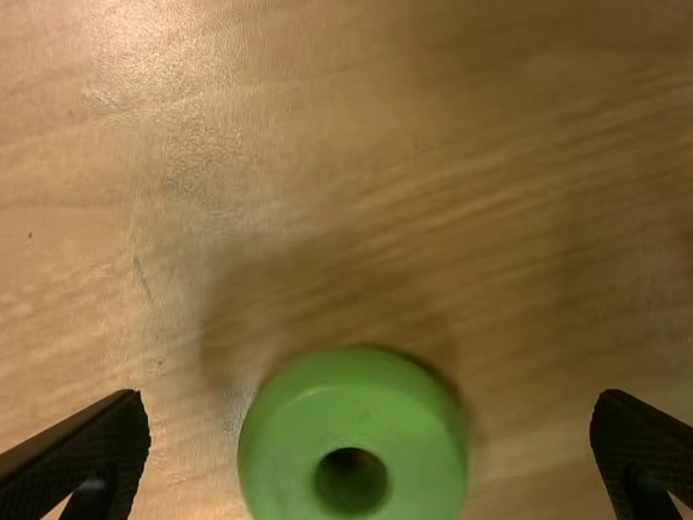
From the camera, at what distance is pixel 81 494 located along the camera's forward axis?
67 millimetres

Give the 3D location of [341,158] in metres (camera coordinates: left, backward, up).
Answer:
(0.001, -0.106, 0.023)

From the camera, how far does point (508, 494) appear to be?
12.1 centimetres

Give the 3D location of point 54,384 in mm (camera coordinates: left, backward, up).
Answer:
(75, -121, -32)

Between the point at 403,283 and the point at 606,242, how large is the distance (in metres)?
0.05

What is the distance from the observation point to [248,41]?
0.10m

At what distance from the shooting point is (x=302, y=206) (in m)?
0.11

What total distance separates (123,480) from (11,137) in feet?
0.27

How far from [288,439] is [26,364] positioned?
0.07 m

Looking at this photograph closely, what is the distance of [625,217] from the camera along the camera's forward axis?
106mm

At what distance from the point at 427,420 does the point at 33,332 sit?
0.323ft

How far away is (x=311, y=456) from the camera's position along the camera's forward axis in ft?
0.33

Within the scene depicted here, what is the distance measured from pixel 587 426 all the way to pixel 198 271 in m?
0.10

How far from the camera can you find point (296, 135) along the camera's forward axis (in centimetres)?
10.5

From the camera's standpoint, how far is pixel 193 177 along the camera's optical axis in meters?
0.11

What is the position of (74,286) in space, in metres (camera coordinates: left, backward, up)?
(0.066, -0.115, -0.007)

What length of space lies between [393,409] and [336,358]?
0.055 feet

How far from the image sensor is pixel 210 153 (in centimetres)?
10.7
